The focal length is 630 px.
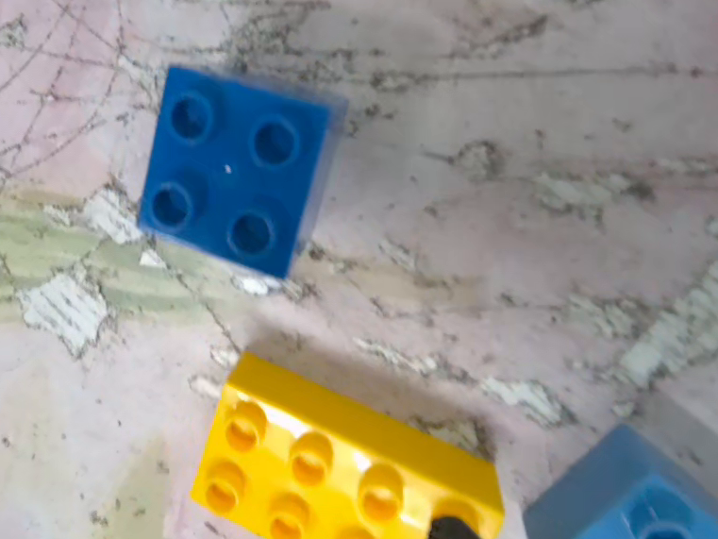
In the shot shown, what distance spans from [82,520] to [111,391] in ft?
0.14

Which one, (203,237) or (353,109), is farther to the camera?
(353,109)

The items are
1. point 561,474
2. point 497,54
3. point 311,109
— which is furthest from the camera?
point 561,474

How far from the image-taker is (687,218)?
15.1 cm

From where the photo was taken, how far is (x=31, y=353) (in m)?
0.17

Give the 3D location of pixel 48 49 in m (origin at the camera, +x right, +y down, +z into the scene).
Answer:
(-0.081, -0.054, 0.149)

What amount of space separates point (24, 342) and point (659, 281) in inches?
6.25

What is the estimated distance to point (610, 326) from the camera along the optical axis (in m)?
0.16

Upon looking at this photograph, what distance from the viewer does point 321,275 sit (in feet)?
0.52

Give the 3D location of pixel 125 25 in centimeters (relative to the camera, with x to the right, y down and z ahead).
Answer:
(-5.8, -5.7, 14.7)

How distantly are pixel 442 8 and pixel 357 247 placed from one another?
0.175 ft

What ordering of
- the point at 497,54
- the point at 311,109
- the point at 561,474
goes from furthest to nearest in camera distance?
the point at 561,474, the point at 497,54, the point at 311,109

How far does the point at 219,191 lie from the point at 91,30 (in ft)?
0.22

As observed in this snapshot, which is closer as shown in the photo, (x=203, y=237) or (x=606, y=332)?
(x=203, y=237)

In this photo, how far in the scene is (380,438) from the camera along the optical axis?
15.6 cm

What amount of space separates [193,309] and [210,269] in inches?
0.46

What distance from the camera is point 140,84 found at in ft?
0.49

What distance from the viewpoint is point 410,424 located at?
0.17m

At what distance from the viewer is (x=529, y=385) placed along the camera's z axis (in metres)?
0.16

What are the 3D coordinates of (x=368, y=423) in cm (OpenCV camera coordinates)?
(0.0, 3.3, 16.0)

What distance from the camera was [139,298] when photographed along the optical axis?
16.5 centimetres

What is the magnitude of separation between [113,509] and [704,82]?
0.17 m

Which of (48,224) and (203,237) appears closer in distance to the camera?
(203,237)
